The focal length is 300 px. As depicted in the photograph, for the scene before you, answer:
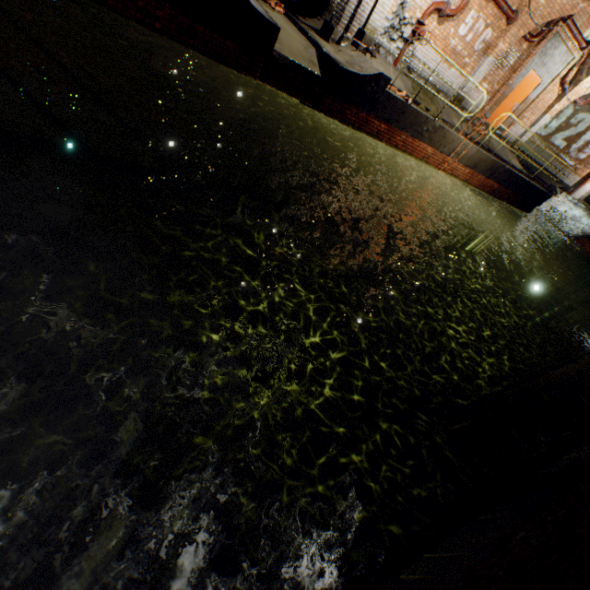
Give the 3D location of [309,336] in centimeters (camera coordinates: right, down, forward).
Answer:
(41, 121, 854)

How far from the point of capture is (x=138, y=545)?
4078 mm

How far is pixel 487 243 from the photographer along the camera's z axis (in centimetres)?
1728

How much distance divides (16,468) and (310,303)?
716cm

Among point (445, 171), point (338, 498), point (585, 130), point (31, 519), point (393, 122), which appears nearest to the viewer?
point (31, 519)

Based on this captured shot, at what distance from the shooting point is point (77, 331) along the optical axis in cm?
575

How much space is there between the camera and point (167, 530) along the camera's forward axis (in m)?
4.32

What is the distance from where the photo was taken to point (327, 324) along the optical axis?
902 centimetres

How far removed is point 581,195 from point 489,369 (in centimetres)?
1627

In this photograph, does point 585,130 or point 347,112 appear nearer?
point 347,112

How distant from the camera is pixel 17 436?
14.5 feet

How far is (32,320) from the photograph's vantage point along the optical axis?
5504mm

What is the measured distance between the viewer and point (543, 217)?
19172mm

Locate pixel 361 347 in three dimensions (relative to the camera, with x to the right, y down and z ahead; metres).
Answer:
(2.07, 1.61, 9.12)

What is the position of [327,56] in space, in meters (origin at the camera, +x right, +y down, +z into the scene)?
(0.86, -6.27, 7.76)

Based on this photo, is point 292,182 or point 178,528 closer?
point 178,528

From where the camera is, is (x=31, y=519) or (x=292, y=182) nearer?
(x=31, y=519)

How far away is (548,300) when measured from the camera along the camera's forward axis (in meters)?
18.6

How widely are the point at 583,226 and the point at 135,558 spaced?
24703 millimetres

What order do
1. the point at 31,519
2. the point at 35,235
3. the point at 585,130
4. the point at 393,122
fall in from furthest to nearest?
1. the point at 585,130
2. the point at 393,122
3. the point at 35,235
4. the point at 31,519

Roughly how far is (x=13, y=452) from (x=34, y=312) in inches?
98.1

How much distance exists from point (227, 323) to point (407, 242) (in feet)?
33.9

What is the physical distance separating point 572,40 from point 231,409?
17307 millimetres
